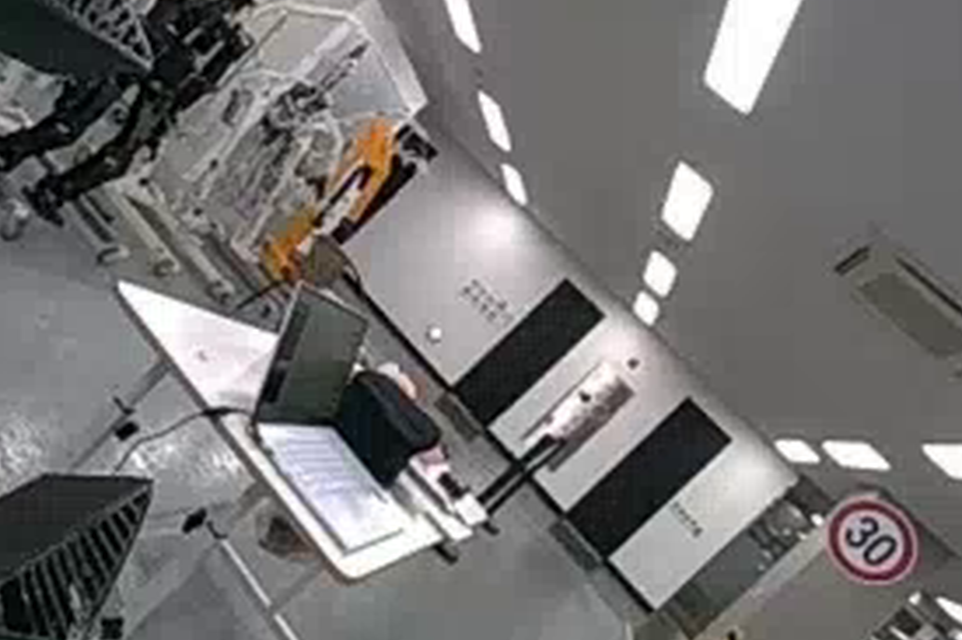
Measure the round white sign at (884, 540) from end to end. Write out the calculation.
Actual span ≈ 46.9 cm
Edge pixels: (830, 540), (918, 540)
Span in the image = 918 - 830 = 88 px
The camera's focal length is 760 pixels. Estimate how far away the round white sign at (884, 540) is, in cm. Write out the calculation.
Depth = focal length × actual span / span in the image = 760 × 46.9 / 88 = 405.0 cm
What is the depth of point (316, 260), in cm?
492.9
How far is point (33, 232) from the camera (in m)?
3.19
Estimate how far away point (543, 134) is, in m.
6.80
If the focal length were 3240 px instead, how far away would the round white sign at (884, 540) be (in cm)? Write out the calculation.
Depth = focal length × actual span / span in the image = 3240 × 46.9 / 88 = 1726.8 cm
